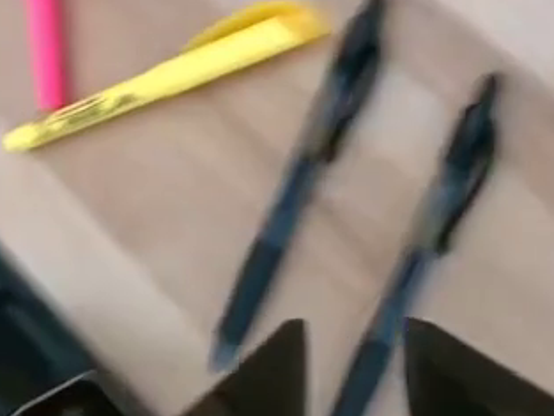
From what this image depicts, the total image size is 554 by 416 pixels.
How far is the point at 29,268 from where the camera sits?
232 millimetres

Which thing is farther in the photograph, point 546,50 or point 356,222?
point 356,222

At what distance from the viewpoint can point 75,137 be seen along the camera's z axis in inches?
8.55

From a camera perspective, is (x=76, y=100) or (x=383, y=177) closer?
(x=383, y=177)

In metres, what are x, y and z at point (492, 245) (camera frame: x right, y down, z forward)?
(0.062, 0.011, 0.163)

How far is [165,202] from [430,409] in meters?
0.138

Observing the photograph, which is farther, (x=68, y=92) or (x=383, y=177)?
(x=68, y=92)

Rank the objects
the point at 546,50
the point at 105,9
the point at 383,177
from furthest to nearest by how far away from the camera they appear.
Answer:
the point at 105,9 > the point at 383,177 > the point at 546,50

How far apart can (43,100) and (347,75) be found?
4.53 inches

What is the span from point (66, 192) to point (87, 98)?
0.036 m

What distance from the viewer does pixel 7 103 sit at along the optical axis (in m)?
0.228

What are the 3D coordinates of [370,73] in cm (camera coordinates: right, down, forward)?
(2.8, -4.0, 17.2)

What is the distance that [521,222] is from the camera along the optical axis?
16.0 centimetres

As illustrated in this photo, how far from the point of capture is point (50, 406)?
0.628ft

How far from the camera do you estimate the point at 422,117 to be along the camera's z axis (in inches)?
6.63

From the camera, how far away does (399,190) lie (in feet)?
0.567

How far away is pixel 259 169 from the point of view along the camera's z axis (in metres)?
0.190

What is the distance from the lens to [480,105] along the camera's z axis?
15.9 cm

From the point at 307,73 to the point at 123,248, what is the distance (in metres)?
0.093

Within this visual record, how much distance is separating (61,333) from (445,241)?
15.2cm

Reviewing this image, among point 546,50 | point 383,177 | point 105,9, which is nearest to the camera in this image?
point 546,50

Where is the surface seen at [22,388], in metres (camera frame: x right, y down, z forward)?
(-0.086, 0.061, 0.196)

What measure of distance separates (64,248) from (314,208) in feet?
0.337
